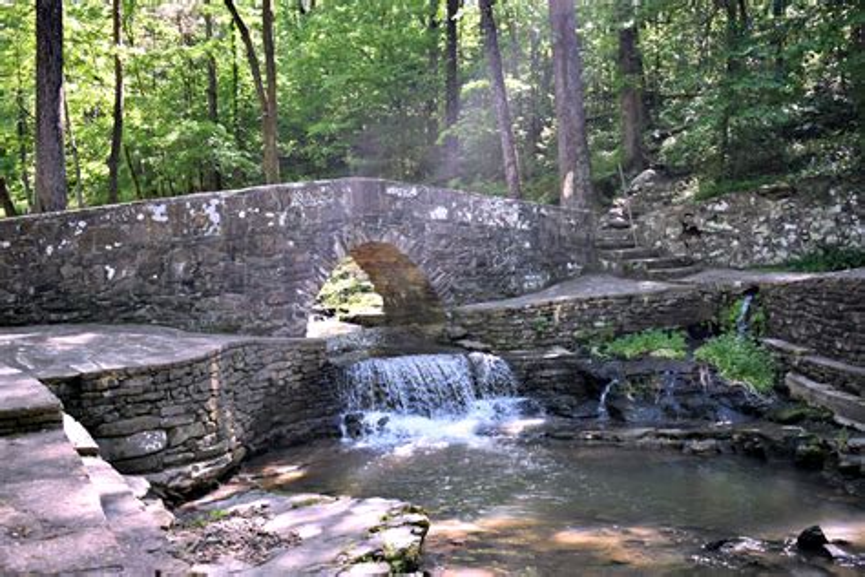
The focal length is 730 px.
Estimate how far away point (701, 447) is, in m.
7.564
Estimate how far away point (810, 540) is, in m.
4.986
